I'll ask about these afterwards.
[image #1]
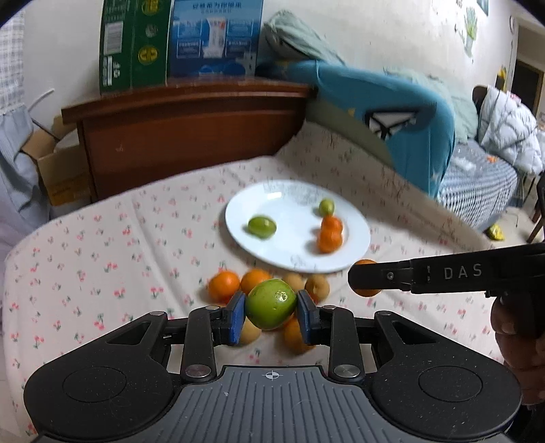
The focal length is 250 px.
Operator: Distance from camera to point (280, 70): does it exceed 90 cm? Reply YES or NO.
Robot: NO.
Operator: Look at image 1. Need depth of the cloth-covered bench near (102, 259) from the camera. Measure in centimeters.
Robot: Around 26.3 cm.
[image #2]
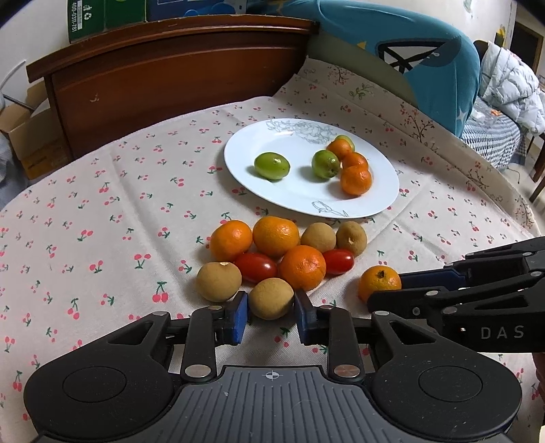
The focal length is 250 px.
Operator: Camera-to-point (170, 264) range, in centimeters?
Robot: Around 18.3 cm.
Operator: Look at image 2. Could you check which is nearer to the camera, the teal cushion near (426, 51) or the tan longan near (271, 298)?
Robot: The tan longan.
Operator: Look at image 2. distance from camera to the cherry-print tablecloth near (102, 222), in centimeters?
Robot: Around 20.2 cm.
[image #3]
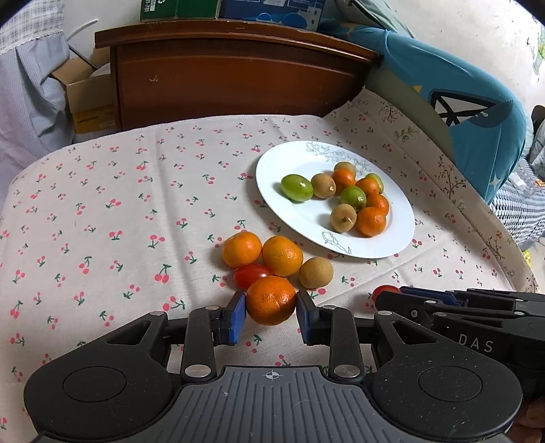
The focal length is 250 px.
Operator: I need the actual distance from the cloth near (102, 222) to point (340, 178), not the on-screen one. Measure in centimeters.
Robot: Around 26.1 cm.
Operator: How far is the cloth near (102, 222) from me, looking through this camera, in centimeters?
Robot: Around 20.9 cm.
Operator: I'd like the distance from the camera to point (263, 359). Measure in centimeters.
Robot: Around 16.3 cm.
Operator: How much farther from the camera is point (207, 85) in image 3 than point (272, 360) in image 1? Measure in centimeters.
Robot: 15.0 cm.
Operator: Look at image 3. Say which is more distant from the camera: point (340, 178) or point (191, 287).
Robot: Point (340, 178).
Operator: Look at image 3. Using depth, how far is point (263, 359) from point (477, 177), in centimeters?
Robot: Around 33.9 cm.
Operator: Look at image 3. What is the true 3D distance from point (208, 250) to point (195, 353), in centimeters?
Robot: Around 15.2 cm.
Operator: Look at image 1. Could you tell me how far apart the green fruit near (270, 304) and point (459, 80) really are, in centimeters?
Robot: Around 206.4 cm.
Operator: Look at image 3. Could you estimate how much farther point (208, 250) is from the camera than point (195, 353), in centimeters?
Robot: Around 14.7 cm.
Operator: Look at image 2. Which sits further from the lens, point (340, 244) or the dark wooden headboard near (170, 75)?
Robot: The dark wooden headboard near (170, 75).
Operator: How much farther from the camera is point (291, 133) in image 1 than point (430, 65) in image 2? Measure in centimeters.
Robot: 29.4 cm.
